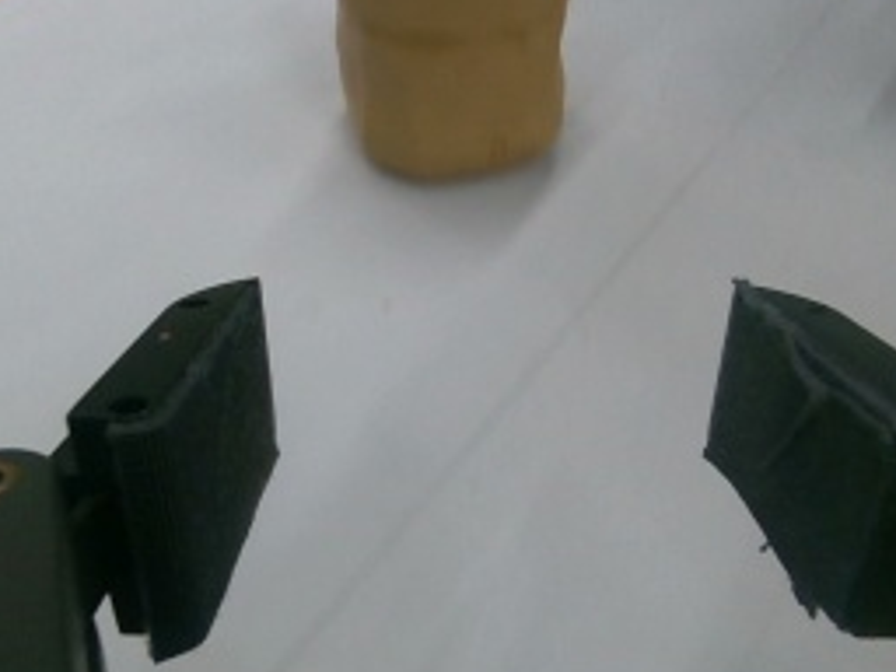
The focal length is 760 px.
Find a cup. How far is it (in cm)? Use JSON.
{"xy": [453, 78], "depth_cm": 24.2}
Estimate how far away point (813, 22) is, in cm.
35.6
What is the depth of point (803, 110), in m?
0.32
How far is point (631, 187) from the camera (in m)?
0.28
